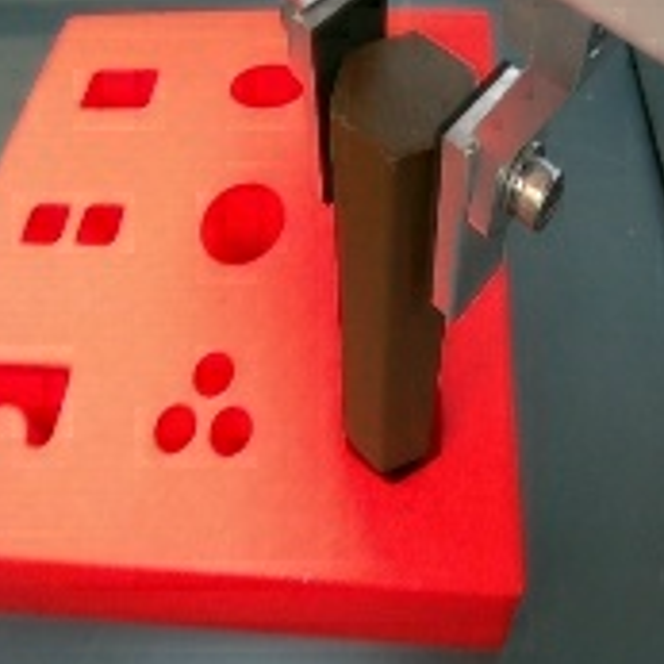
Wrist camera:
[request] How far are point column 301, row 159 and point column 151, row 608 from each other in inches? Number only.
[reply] 6.0
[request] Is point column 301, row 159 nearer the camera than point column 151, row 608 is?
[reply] no
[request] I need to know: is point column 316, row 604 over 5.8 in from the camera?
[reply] yes
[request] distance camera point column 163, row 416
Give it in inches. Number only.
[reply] 8.6
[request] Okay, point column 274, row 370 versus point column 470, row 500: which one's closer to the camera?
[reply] point column 470, row 500
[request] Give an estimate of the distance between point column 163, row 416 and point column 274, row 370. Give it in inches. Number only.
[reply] 1.6
